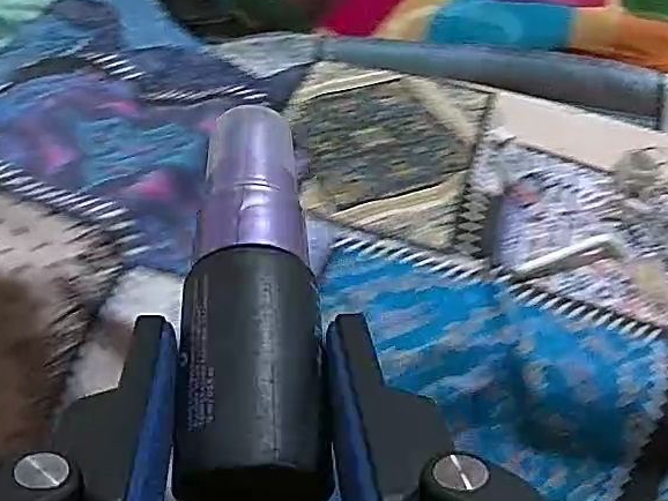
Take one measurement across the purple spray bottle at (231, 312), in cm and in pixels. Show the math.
Actual size ≈ 2.3 cm
Edges: (182, 312), (319, 312)
Size in pixels = 319 - 182 = 137 px
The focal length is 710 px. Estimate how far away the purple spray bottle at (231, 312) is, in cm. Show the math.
Distance from the camera = focal length · actual size / size in pixels = 710 · 2.3 / 137 = 11.9 cm
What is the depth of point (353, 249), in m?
0.493
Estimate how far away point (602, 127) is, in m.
0.631
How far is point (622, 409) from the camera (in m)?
0.393
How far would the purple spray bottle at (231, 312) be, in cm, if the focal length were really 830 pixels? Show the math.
Distance from the camera = focal length · actual size / size in pixels = 830 · 2.3 / 137 = 13.9 cm
